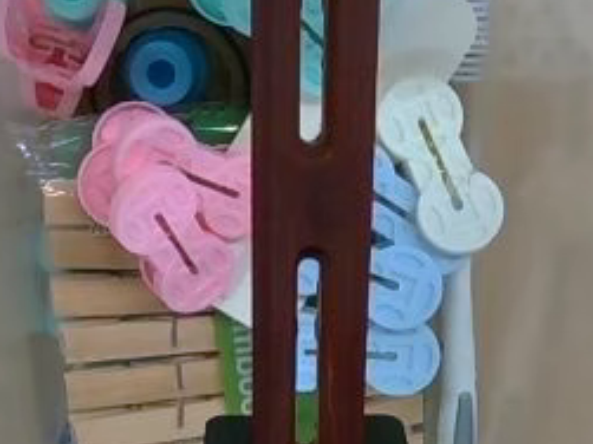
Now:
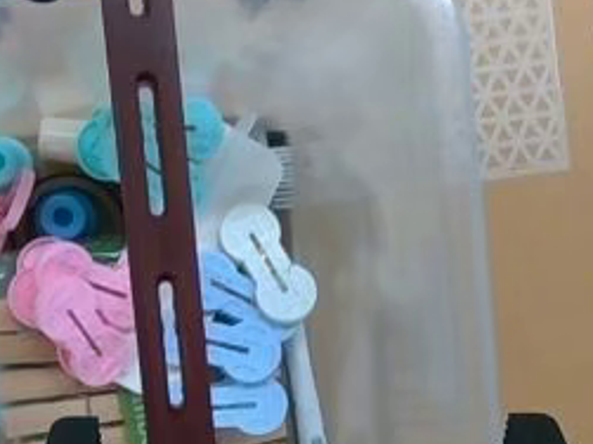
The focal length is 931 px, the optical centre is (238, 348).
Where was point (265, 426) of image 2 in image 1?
[407, 385]
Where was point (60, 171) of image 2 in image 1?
[162, 3]
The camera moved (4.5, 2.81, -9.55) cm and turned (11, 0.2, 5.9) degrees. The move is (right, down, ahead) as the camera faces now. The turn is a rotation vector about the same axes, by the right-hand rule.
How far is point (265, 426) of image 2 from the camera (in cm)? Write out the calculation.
Same point in image 1: (407, 385)
Lens distortion: small
With the camera's turn undone = (407, 385) rotated by (-11, -0.2, -5.9) degrees = (420, 549)
Shift in x = 420 − 265 = 155 px
Pixels from centre = 420 − 238 = 182 px
Depth = (focal length × move right − pixels from centre × move ahead) ÷ shift = (931 × 4.5 − 182 × (-9.55)) ÷ 155 = (4189.5 − (-1738.1)) ÷ 155 = 5927.6 ÷ 155 = 38.2 cm
